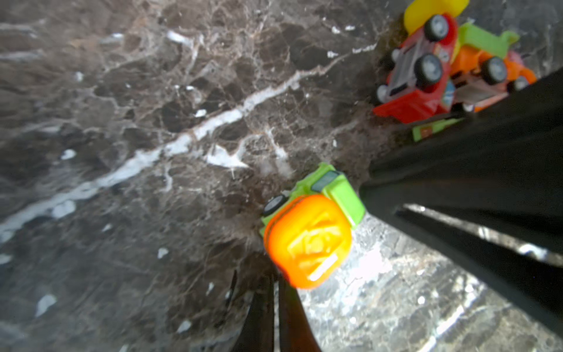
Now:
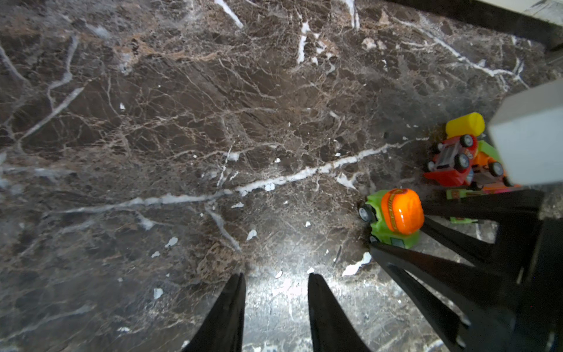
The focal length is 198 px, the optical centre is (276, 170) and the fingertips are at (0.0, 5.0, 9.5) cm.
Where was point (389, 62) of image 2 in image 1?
out of view
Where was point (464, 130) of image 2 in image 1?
[432, 10]
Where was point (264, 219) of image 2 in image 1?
[67, 270]
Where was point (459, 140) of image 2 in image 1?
[423, 32]
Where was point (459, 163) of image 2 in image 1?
[423, 74]
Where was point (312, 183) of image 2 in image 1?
[157, 178]
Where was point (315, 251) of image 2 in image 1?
[187, 293]
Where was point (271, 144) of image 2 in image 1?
[46, 126]
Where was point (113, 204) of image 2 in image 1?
out of view
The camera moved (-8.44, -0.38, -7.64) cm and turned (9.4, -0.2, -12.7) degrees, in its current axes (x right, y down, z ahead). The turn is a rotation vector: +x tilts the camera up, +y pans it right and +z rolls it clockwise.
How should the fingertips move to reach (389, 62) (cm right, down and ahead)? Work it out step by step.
Same point in image 1: out of view, so can't triangulate
Depth by eye ≈ 19.9 cm
Right of the camera ≈ 11.4 cm
Down from the camera ≈ -10.2 cm
From the fingertips = (right, down, depth) - fingertips = (11.4, -10.2, 19.9) - (0.0, 5.0, 9.5) = (11.4, -15.2, 10.4) cm
Would closing now pinch that exact spot? no
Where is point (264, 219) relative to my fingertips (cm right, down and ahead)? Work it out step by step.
Same point in image 1: (67, 270)
Lens distortion: small
With the camera's turn undone = (67, 270) rotated by (-9.4, 0.2, 12.7) degrees = (29, 259)
Shift in x = 29 - 264 = -235 px
Pixels from centre = 29 - 276 = -247 px
Depth = (focal length · move right - pixels from centre · move ahead) / shift = (198 · (-8.44) - (-247) · (-7.64)) / (-235) = (-1671.12 - 1887.08) / (-235) = -3558.2 / (-235) = 15.1 cm
Right of the camera ≈ -0.9 cm
Down from the camera ≈ 3.5 cm
From the fingertips = (right, down, depth) - fingertips = (-0.9, 3.5, 15.1) - (0.0, 5.0, 9.5) = (-0.9, -1.5, 5.6) cm
Would closing now pinch that exact spot? no
